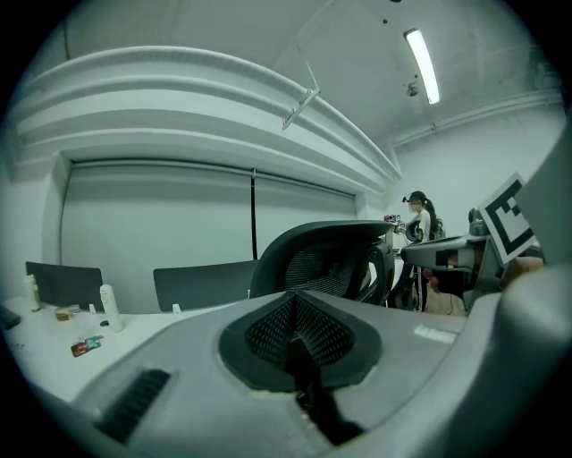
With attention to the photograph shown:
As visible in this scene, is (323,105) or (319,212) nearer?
(323,105)

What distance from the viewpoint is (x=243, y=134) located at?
2.982ft

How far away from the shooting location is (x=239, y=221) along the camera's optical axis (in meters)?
1.085

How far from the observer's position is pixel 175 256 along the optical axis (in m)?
0.785

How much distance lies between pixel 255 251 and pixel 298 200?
0.715 metres

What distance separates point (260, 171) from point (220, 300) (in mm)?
1087

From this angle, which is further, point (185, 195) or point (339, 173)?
point (339, 173)

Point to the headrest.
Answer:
(323, 258)

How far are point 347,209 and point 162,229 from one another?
2180 mm

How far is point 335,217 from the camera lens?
5.804ft

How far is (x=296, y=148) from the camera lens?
115.1cm

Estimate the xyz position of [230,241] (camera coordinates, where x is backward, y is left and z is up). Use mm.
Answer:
(-1027, 461, -107)

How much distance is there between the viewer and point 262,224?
1.188m

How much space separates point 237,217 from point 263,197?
312 millimetres

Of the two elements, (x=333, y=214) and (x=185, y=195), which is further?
(x=333, y=214)

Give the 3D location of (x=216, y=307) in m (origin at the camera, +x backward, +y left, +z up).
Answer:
(-0.628, 0.390, -0.437)

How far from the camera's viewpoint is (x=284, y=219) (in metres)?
1.320

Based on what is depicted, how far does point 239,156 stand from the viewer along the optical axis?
0.948 meters
